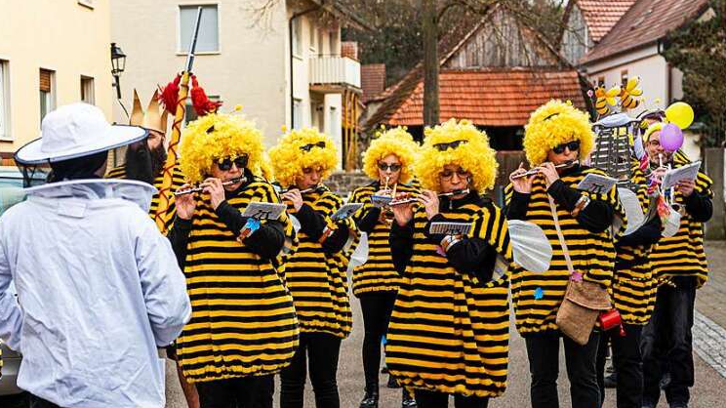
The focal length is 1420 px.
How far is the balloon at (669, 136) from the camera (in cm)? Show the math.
Edges: (671, 122), (671, 154)
Actual span: about 21.0 cm
Span in the image = 154 - 122 = 32 px
Depth = focal length * actual span / span in the image = 1420 * 21.0 / 32 = 931.9 cm
